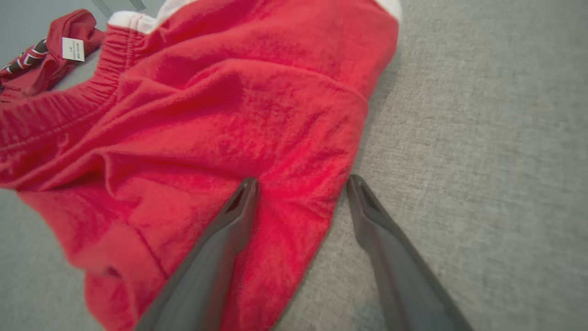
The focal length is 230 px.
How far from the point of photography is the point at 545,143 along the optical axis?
0.274 feet

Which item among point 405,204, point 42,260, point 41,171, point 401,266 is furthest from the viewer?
point 42,260

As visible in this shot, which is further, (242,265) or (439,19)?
(439,19)

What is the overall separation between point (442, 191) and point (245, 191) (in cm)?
7.7

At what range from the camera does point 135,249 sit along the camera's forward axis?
0.09 meters

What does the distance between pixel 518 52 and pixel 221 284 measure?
0.17 metres

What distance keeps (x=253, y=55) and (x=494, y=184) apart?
107 millimetres

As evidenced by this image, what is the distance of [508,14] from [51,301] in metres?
0.31

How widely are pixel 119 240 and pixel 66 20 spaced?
0.36 m

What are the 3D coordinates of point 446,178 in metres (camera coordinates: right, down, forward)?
(0.059, 0.005, 0.087)

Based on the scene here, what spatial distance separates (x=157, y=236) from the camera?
8.9 centimetres

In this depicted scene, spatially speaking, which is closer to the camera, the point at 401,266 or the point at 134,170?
the point at 401,266

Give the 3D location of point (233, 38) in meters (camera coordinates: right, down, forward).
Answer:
(-0.026, -0.055, 0.097)

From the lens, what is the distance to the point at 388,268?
6.6 cm

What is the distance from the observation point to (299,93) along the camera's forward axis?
9.3 centimetres

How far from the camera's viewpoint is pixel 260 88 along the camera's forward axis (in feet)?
0.31

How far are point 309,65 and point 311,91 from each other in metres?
0.01

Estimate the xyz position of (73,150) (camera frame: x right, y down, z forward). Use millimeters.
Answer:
(-108, -7, 107)

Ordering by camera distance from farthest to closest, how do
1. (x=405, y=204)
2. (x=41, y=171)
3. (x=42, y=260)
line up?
(x=42, y=260), (x=41, y=171), (x=405, y=204)

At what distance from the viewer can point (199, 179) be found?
103 mm

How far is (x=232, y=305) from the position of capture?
0.260ft

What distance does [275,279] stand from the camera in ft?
0.27

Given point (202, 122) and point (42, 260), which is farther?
point (42, 260)
